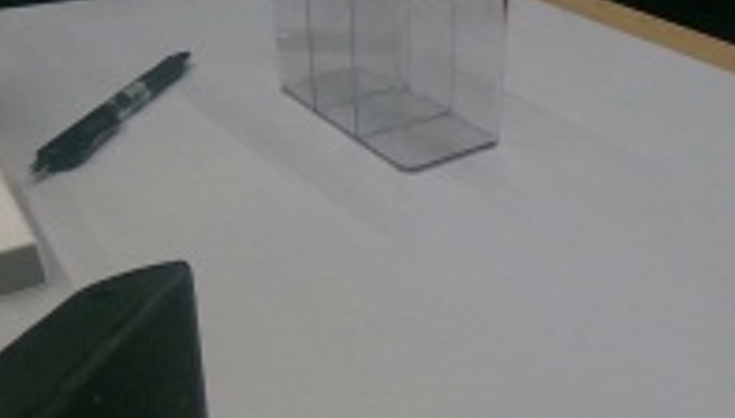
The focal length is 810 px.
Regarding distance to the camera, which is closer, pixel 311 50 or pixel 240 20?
pixel 311 50

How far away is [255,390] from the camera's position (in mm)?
258

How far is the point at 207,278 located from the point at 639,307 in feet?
0.530

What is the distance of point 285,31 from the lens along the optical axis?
43.8 cm

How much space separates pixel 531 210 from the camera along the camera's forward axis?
35.0 centimetres

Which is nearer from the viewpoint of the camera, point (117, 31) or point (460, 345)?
point (460, 345)

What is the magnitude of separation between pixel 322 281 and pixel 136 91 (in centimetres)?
19.3

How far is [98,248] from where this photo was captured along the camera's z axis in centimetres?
33.2

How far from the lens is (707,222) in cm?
33.9

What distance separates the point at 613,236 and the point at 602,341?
69 mm

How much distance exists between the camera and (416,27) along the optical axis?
0.344 meters

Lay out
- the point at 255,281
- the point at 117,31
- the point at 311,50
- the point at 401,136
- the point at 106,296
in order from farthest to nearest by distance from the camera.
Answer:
the point at 117,31 → the point at 311,50 → the point at 401,136 → the point at 255,281 → the point at 106,296

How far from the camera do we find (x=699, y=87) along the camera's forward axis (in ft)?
1.538

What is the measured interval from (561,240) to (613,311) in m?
0.049

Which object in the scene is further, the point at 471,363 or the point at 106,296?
the point at 471,363

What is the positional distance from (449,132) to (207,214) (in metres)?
0.117

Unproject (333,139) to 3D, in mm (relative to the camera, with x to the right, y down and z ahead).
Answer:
(-16, -34, 414)

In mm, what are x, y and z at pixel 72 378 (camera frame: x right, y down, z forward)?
(-24, 14, 69)

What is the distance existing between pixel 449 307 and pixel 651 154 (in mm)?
163

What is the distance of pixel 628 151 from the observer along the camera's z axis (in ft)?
1.308

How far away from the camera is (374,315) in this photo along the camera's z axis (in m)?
0.289

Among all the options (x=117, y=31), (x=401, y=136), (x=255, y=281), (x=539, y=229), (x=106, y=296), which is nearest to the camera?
(x=106, y=296)

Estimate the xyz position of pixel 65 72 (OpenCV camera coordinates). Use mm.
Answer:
(-171, -77, 492)
